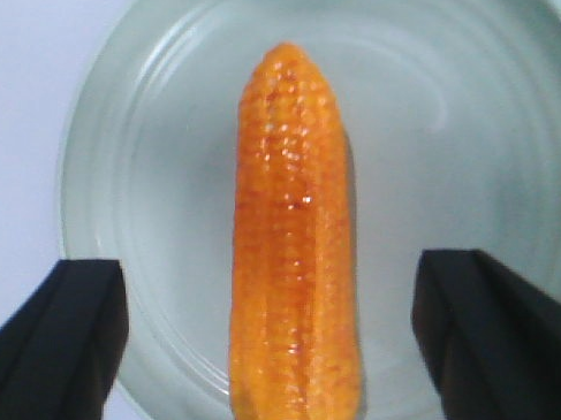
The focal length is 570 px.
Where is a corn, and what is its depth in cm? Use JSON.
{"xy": [295, 226], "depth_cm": 18.2}
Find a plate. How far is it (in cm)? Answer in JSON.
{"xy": [468, 109], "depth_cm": 20.2}
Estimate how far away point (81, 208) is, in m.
0.234
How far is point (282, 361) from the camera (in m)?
0.177
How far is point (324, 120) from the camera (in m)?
0.188
